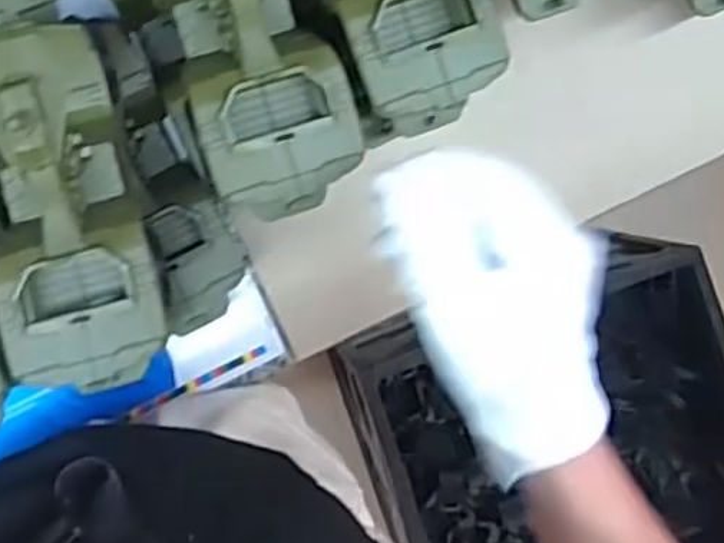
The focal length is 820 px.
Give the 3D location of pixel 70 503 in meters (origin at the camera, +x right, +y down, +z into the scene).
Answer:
(-0.124, 0.096, 0.356)

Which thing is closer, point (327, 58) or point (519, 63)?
point (327, 58)

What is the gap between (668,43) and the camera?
0.697 metres

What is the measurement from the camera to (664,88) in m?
0.705

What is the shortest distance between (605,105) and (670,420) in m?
0.552

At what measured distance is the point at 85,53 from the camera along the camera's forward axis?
14.69 inches

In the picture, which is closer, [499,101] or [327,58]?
[327,58]

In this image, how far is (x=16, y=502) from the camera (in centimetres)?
38.6

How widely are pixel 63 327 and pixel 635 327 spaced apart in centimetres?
86.2

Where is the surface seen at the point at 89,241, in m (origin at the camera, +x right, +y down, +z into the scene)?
(-0.134, -0.015, 0.394)

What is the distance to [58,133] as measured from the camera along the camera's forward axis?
37.2 centimetres

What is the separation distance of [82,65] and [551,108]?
506 millimetres

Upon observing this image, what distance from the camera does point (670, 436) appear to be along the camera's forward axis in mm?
1161

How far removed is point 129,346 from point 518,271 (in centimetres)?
18.6

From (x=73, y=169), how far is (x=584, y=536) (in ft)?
0.918

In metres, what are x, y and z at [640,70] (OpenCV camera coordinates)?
(0.233, -0.174, 0.713)

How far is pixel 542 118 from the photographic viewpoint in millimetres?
778

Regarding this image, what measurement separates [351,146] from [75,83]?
13.9 centimetres

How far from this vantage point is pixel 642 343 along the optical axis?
3.659 feet

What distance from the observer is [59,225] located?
1.267ft
